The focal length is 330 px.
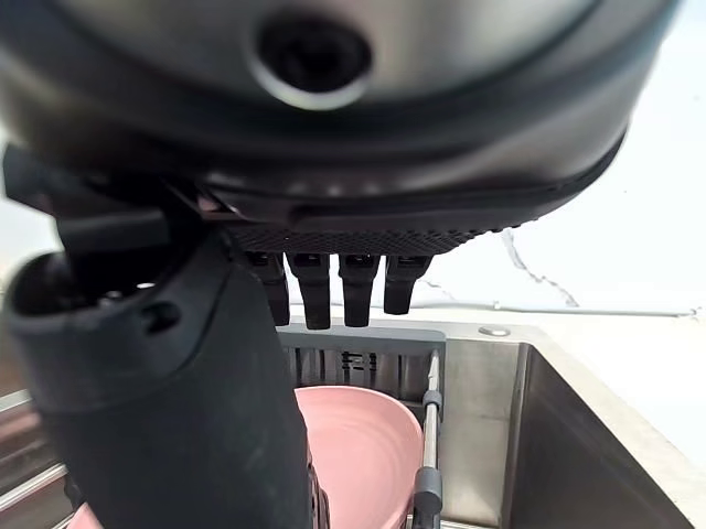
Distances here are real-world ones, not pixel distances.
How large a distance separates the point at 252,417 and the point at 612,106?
79 millimetres

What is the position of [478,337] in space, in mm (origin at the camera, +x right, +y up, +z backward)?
(127, -60, -330)

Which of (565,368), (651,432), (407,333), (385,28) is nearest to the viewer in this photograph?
(385,28)

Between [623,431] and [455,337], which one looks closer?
[623,431]

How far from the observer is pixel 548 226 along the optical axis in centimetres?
42.9

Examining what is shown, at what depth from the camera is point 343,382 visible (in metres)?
0.392

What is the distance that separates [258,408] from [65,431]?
2.8cm

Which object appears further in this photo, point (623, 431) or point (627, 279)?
point (627, 279)

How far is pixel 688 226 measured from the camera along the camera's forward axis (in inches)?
15.22

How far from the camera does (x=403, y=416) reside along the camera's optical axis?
26.0 centimetres

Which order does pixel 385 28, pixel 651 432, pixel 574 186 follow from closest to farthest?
pixel 385 28 < pixel 574 186 < pixel 651 432

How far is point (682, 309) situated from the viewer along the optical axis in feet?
1.308

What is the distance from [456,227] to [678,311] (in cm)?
50.6

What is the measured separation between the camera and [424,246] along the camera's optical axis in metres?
0.088

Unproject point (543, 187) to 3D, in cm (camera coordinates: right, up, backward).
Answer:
(3.5, 1.6, -6.0)

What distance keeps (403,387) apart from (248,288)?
0.333 m

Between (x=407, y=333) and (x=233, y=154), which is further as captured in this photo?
(x=407, y=333)

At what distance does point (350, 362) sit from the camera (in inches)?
15.15

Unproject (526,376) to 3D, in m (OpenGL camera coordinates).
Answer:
(0.168, -0.094, -0.315)

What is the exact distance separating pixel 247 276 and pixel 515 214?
5.3cm

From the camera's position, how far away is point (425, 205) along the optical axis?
62mm

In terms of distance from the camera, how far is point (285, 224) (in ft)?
0.219
